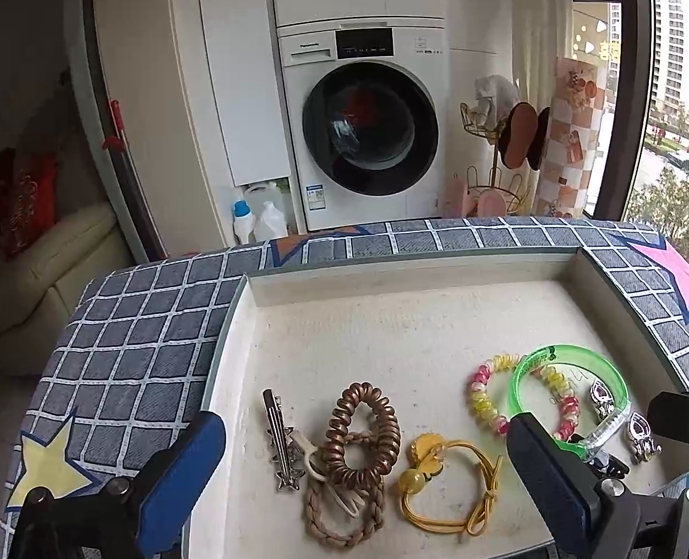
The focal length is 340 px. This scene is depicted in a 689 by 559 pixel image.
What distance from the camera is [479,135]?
1111mm

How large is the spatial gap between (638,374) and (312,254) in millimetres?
301

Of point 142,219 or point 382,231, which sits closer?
point 382,231

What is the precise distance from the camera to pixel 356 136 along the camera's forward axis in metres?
1.13

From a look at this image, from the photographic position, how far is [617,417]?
0.12m

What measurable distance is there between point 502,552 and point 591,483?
0.10m

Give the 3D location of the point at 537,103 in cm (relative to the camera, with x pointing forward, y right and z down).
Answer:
(101.6, 71.3, -70.0)

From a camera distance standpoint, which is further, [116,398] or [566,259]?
[566,259]

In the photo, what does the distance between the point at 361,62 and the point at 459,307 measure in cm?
100.9

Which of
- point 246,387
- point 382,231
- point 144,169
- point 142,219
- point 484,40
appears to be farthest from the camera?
point 484,40

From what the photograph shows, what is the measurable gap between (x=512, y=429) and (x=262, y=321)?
20.5 centimetres

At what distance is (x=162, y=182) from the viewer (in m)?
0.91

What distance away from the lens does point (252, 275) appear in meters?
0.26

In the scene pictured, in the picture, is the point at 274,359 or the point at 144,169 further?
the point at 144,169

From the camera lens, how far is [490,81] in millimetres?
978

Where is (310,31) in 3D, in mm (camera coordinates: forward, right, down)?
(943, -132, -867)

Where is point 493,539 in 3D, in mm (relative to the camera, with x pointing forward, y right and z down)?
(116, 71, 124)

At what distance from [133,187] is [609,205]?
1.54 metres

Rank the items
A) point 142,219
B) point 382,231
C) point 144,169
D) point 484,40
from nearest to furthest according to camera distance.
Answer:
point 382,231 → point 144,169 → point 142,219 → point 484,40

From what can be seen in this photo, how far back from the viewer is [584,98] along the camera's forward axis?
0.66 m

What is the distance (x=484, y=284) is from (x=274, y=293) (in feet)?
0.56

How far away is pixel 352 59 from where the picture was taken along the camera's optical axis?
1.01m

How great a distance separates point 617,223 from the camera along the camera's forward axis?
335mm
